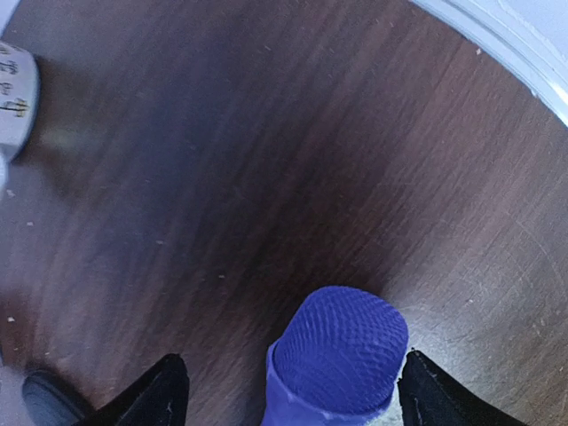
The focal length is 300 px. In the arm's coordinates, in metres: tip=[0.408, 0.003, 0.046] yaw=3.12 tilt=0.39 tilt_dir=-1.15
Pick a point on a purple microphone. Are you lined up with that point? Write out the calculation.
Purple microphone: pixel (334, 364)
Where the gripper would land: (293, 372)
Error right in the image ≈ 0.014 m
Error up in the image ≈ 0.007 m
Image right, in the arm's axes = (cos(yaw), sin(yaw)) = (cos(3.12), sin(3.12)) = (-1.000, 0.022)
Image up, in the arm's axes = (-sin(yaw), cos(yaw)) = (-0.022, -1.000)
Move = error right · image right + error up · image up = 0.014 · (-1.000, 0.022) + 0.007 · (-0.022, -1.000) = (-0.014, -0.007) m
Goal = tip + move = (0.408, 0.003) + (-0.014, -0.007) = (0.394, -0.004) m
Length of the move = √((-0.014)² + (-0.007)²) = 0.016 m
Lined up (within 0.02 m)? 0.016 < 0.02, so yes
